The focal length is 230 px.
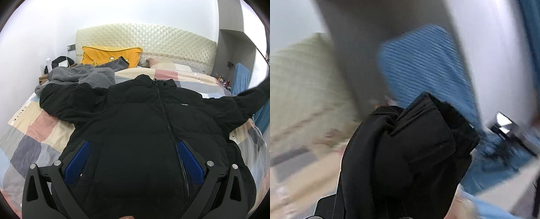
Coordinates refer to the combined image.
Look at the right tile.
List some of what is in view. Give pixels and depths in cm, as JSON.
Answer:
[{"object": "blue towel", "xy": [431, 70], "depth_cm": 84.6}, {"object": "bunched black sleeve cuff", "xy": [408, 149], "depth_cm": 8.5}]

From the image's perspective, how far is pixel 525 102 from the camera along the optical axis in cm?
133.3

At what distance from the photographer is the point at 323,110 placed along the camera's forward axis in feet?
3.355

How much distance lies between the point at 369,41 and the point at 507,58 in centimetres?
74.3

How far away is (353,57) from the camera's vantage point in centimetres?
110.4

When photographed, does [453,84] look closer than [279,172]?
No

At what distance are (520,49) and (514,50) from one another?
0.249 ft

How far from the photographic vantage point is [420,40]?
2.693 ft

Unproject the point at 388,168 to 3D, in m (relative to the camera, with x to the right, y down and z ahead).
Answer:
(-0.006, 0.022, 0.083)

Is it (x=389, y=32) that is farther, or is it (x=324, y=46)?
(x=389, y=32)

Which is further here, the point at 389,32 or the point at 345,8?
the point at 389,32

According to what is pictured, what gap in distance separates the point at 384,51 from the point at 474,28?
1.591 feet

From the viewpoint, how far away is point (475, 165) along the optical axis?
796 millimetres

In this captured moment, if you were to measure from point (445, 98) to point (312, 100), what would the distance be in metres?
0.583

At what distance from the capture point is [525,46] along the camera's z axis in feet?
4.213

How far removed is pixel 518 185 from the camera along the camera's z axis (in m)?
0.645

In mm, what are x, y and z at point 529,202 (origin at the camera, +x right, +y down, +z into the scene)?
(601, 410, 897)

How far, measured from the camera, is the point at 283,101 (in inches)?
36.01
